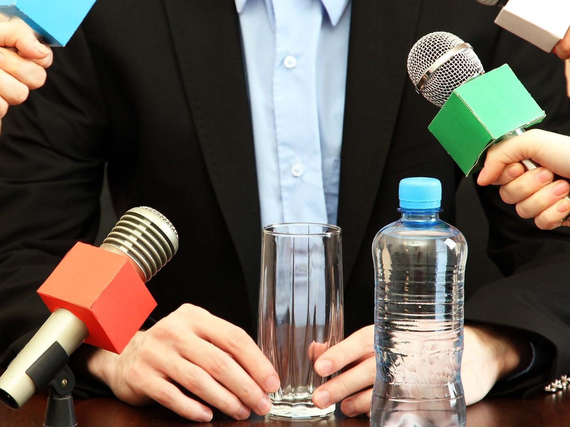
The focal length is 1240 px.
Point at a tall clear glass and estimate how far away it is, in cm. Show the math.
Pixel: (300, 309)
Edges: (296, 418), (302, 223)
Size in pixels = √((302 - 296)² + (418 - 223)²) = 195 px
Actual size ≈ 15.6 cm
Depth = focal length · actual size / size in pixels = 1240 · 15.6 / 195 = 99.2 cm
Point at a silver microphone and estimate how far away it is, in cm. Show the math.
Pixel: (71, 329)
Edges: (3, 401), (164, 216)
Size in pixels = √((164 - 3)² + (401 - 216)²) = 245 px
Actual size ≈ 17.7 cm
Depth = focal length · actual size / size in pixels = 1240 · 17.7 / 245 = 89.6 cm
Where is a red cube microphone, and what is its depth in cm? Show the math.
Pixel: (92, 301)
Edges: (6, 403), (164, 217)
Size in pixels = √((164 - 6)² + (403 - 217)²) = 244 px
Actual size ≈ 17.7 cm
Depth = focal length · actual size / size in pixels = 1240 · 17.7 / 244 = 90.0 cm
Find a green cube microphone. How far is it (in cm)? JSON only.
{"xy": [473, 101], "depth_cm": 94.5}
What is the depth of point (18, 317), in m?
1.150
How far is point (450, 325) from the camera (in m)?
1.052
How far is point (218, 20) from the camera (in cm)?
139.2
